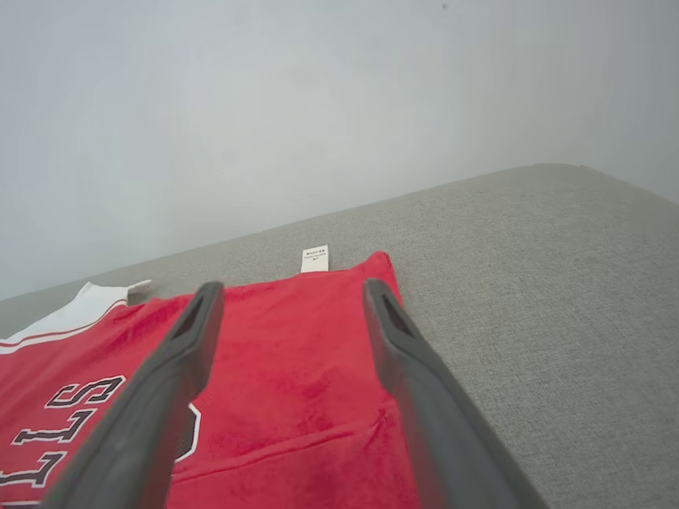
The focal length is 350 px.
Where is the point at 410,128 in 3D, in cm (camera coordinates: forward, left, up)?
(58.2, -11.2, 19.9)

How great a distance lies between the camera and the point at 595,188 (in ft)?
1.243

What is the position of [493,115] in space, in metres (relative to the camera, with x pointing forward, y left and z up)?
(0.578, -0.237, 0.215)

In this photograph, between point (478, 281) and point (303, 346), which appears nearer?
point (303, 346)

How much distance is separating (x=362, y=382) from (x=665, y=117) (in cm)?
68.3

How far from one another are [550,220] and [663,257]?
0.090 metres

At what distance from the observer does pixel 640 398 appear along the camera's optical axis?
0.585ft

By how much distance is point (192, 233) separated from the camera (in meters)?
0.646

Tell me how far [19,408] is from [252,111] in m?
0.486

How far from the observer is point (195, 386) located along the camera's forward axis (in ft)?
0.261

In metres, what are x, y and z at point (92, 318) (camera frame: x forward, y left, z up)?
(0.349, 0.267, -0.068)

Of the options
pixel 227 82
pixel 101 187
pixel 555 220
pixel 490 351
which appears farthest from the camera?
pixel 101 187

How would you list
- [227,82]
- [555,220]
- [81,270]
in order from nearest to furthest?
[555,220], [227,82], [81,270]

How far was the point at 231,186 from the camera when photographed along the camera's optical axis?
0.610 metres

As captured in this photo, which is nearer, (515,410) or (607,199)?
(515,410)

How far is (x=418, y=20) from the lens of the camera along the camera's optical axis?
0.519 meters

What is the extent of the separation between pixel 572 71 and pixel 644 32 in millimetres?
105

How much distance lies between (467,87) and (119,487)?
0.627 meters

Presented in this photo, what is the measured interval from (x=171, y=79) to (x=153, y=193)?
7.53 inches

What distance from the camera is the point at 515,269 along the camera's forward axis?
27.9cm

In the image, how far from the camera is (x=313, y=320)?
0.272 m

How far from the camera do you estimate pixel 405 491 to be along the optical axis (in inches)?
5.97

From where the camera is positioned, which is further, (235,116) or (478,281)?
(235,116)
